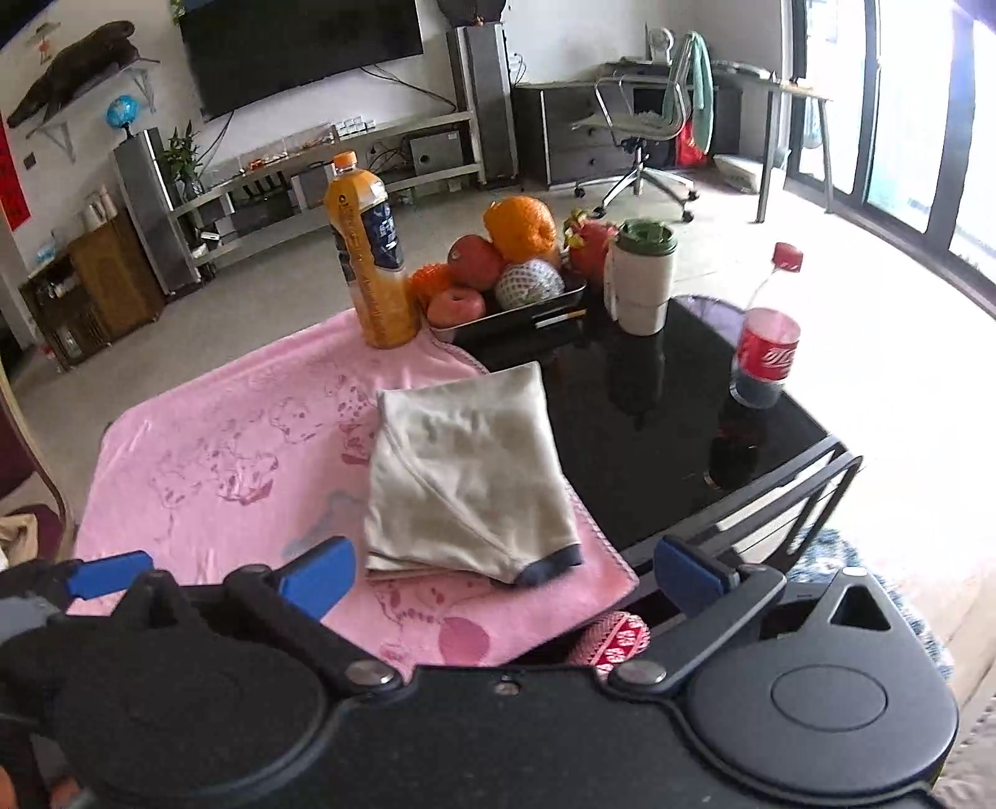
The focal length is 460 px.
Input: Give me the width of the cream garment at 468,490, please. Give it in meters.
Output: 0.190
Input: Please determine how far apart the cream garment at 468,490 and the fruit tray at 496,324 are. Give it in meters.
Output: 0.289
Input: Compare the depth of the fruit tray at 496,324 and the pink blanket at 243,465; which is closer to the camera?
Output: pink blanket
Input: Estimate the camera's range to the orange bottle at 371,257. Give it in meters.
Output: 0.570
